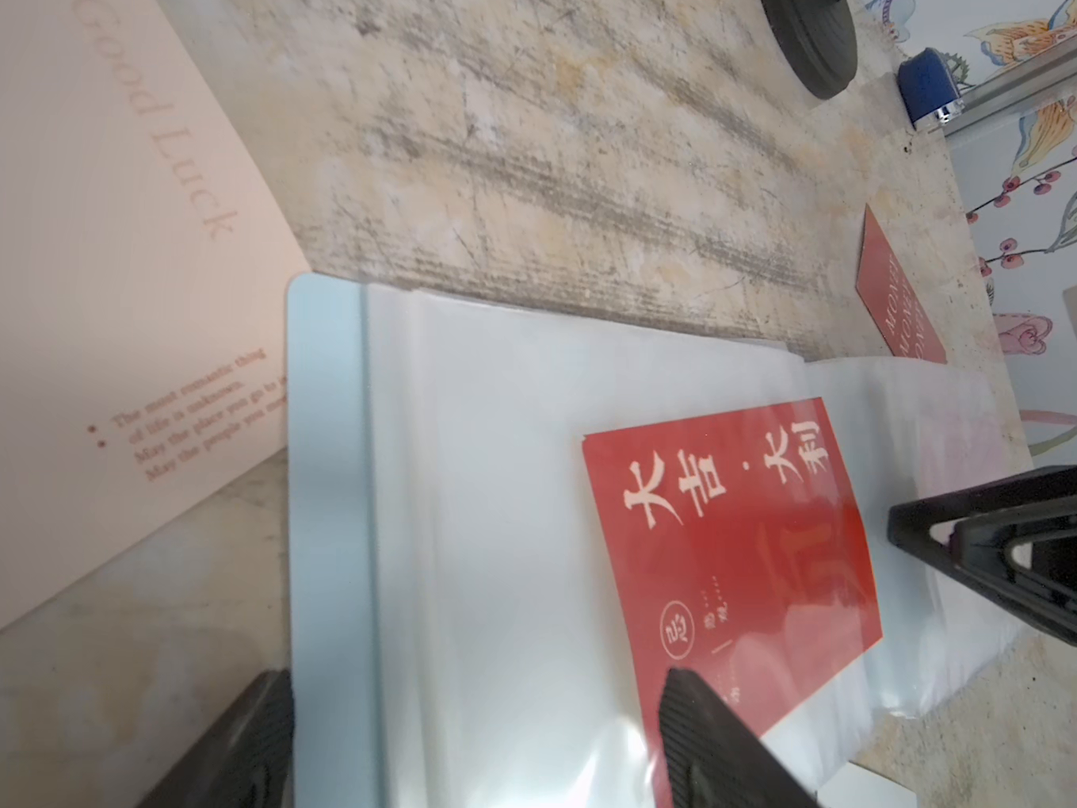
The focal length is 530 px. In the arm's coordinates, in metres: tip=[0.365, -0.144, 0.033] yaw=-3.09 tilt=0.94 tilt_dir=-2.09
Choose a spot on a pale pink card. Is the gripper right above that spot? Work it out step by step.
Pale pink card: pixel (15, 258)
Where the gripper would land: (439, 690)
Error right in the picture ≈ -0.079 m
Error up in the picture ≈ 0.069 m
Picture right, in the arm's axes = (cos(yaw), sin(yaw)) = (cos(-3.09), sin(-3.09)) = (-0.999, -0.052)
Picture up, in the arm's axes = (-sin(yaw), cos(yaw)) = (0.052, -0.999)
Move = error right · picture right + error up · picture up = -0.079 · (-0.999, -0.052) + 0.069 · (0.052, -0.999) = (0.083, -0.065) m
New position = tip + move = (0.365, -0.144) + (0.083, -0.065) = (0.448, -0.209) m
Distance to move = √(0.083² + (-0.065)²) = 0.105 m
Lined up (within 0.02 m)? 0.105 ≥ 0.02, so no
